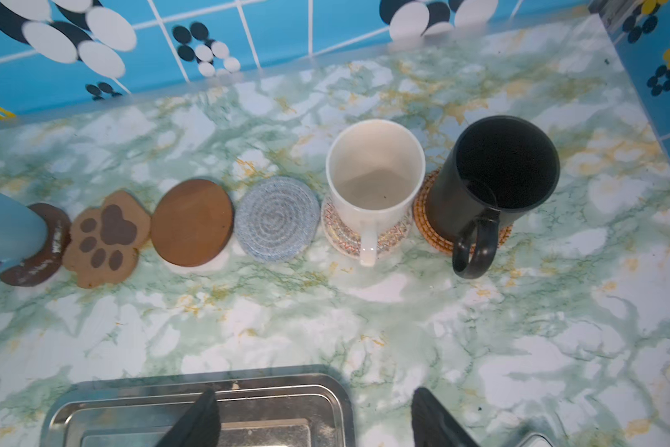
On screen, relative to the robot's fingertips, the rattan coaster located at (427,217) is higher.
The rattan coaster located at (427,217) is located 27.9 centimetres from the end effector's fingertips.
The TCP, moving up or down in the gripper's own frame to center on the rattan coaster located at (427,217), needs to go 3.0 centimetres down.
